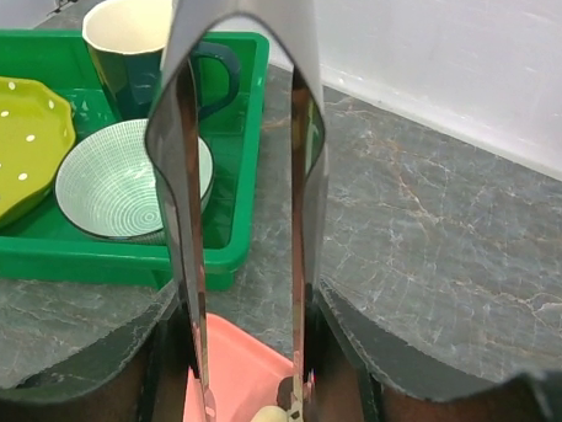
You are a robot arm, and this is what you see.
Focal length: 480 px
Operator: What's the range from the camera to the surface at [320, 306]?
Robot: 12.0 centimetres.
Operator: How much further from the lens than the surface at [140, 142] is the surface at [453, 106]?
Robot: 9.4 centimetres.
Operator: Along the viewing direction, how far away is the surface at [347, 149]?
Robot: 43.6 centimetres.
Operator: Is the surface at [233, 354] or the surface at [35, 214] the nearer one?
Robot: The surface at [233, 354].
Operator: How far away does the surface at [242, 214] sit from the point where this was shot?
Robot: 30.9 centimetres.
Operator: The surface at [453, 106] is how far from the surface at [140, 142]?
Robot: 29.0 centimetres.
